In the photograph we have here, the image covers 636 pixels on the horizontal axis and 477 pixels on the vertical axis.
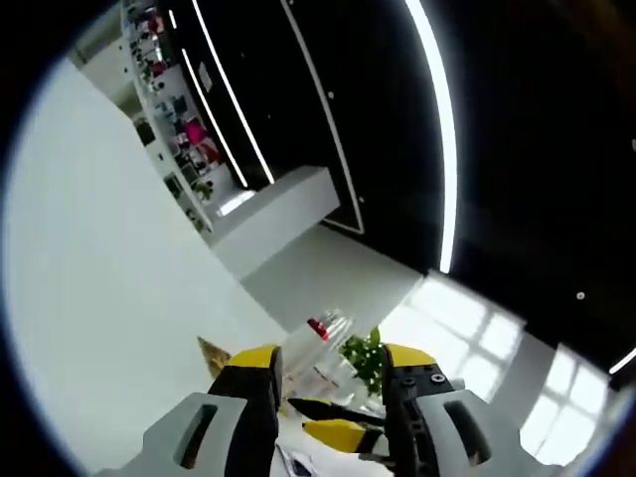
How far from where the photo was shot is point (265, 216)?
2.721m

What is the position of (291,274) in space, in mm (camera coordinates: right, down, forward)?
(-622, 419, 3571)

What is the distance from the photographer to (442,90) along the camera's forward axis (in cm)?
106.1

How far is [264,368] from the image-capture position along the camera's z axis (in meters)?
0.082

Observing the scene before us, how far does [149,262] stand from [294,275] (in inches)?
133.13

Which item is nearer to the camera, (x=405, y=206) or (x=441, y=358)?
(x=441, y=358)

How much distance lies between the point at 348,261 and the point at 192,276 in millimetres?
3160

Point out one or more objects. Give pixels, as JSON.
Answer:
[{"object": "white counter", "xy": [129, 268]}, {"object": "black ceiling", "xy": [518, 129]}]

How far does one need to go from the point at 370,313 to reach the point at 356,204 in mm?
1629

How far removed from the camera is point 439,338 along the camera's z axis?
2.119 metres

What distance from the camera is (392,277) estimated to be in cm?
296.0

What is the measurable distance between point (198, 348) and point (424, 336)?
2.588 metres

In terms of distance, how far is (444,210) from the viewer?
72.89 inches

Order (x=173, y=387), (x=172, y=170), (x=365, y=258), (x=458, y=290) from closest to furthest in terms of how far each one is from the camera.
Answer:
(x=173, y=387) < (x=172, y=170) < (x=458, y=290) < (x=365, y=258)

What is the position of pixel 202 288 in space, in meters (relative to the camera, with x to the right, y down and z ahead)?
(-0.251, 0.077, 0.363)

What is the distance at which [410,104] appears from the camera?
63.21 inches

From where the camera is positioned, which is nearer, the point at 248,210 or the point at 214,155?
the point at 248,210

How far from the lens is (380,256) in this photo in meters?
3.322
